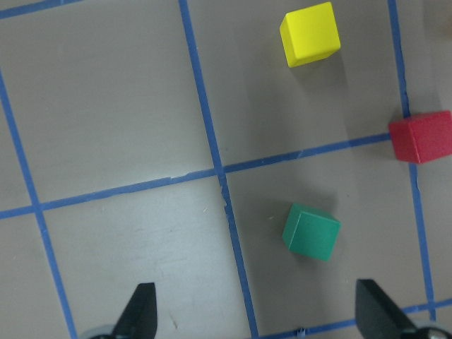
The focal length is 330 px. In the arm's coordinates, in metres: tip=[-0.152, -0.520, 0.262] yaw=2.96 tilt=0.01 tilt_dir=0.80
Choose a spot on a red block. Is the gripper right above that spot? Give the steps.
Red block: at (421, 137)
Where the gripper would land: (238, 193)
Gap right in the image ~ 0.203 m
Gap up in the image ~ 0.071 m
Image right, in the arm's axes = (cos(yaw), sin(yaw)) = (cos(2.96), sin(2.96)) = (-0.984, 0.181)
Image up, in the arm's axes = (-sin(yaw), cos(yaw)) = (-0.181, -0.984)
Move = gap right * image right + gap up * image up = 0.203 * (-0.984, 0.181) + 0.071 * (-0.181, -0.984) = (-0.213, -0.033) m
New position = tip + move = (-0.152, -0.520) + (-0.213, -0.033) = (-0.365, -0.553) m
Length of the move = sqrt((-0.213)**2 + (-0.033)**2) = 0.216 m
Lined up (within 0.02 m)? 0.216 >= 0.02, so no
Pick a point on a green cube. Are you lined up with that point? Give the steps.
Green cube: at (311, 229)
Where the gripper would land: (238, 193)
Gap right in the image ~ 0.082 m
Gap up in the image ~ -0.034 m
Image right, in the arm's axes = (cos(yaw), sin(yaw)) = (cos(2.96), sin(2.96)) = (-0.984, 0.181)
Image up, in the arm's axes = (-sin(yaw), cos(yaw)) = (-0.181, -0.984)
Move = gap right * image right + gap up * image up = 0.082 * (-0.984, 0.181) + (-0.034) * (-0.181, -0.984) = (-0.075, 0.048) m
New position = tip + move = (-0.152, -0.520) + (-0.075, 0.048) = (-0.227, -0.472) m
Length of the move = sqrt((-0.075)**2 + 0.048**2) = 0.089 m
Lined up (within 0.02 m)? 0.089 >= 0.02, so no
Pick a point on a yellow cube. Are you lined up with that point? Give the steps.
Yellow cube: at (308, 30)
Where the gripper would land: (238, 193)
Gap right in the image ~ 0.074 m
Gap up in the image ~ 0.185 m
Image right, in the arm's axes = (cos(yaw), sin(yaw)) = (cos(2.96), sin(2.96)) = (-0.984, 0.181)
Image up, in the arm's axes = (-sin(yaw), cos(yaw)) = (-0.181, -0.984)
Move = gap right * image right + gap up * image up = 0.074 * (-0.984, 0.181) + 0.185 * (-0.181, -0.984) = (-0.106, -0.169) m
New position = tip + move = (-0.152, -0.520) + (-0.106, -0.169) = (-0.258, -0.689) m
Length of the move = sqrt((-0.106)**2 + (-0.169)**2) = 0.199 m
Lined up (within 0.02 m)? 0.199 >= 0.02, so no
